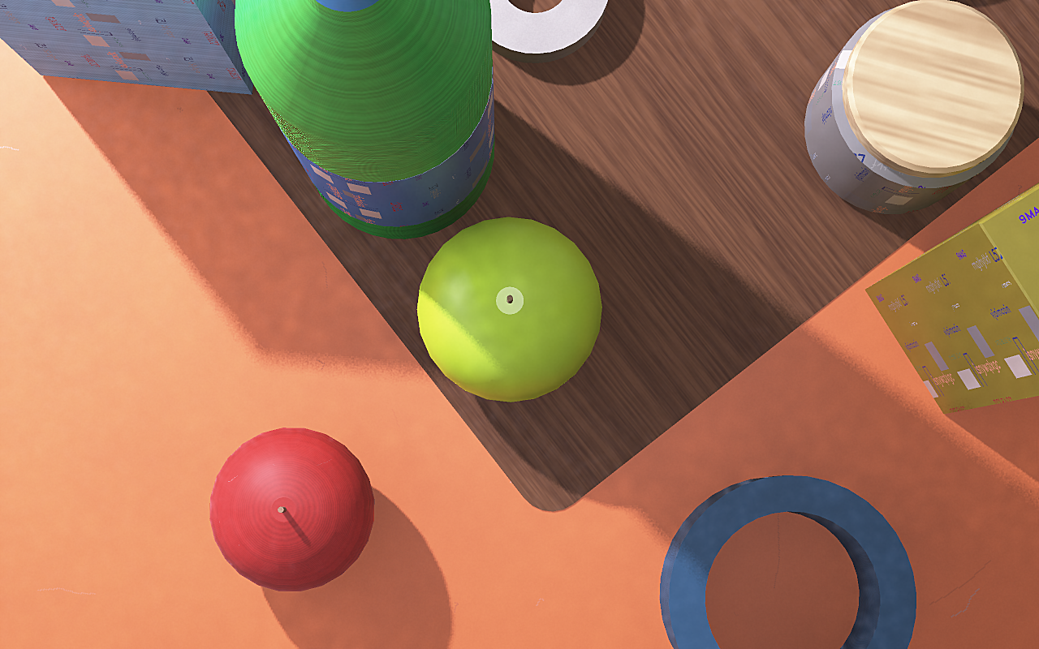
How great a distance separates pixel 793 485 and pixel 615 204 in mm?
158

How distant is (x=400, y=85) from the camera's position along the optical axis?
609 mm

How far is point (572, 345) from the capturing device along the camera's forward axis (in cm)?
79.4

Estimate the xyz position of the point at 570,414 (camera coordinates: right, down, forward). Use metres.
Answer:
(0.023, 0.041, 0.854)

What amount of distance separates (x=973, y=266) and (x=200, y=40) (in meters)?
0.326

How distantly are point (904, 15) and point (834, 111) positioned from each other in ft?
0.162

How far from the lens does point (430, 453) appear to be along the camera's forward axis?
85.2 centimetres

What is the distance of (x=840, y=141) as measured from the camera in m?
0.795

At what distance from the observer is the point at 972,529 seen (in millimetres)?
851

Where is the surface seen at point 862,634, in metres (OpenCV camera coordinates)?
(0.152, 0.138, 0.820)

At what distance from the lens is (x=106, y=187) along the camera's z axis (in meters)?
0.863

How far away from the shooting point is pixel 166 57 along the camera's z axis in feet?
2.636

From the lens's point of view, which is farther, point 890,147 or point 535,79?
point 535,79

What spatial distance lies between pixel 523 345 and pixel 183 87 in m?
0.214

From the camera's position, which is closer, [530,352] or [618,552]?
[530,352]

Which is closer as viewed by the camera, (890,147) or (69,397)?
(890,147)

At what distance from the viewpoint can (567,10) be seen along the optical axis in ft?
2.796

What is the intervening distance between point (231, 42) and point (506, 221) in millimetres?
141

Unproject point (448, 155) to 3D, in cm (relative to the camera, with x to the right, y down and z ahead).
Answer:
(-2.7, -6.4, 70.3)

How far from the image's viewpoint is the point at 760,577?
848 millimetres

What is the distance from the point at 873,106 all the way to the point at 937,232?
11.7 centimetres
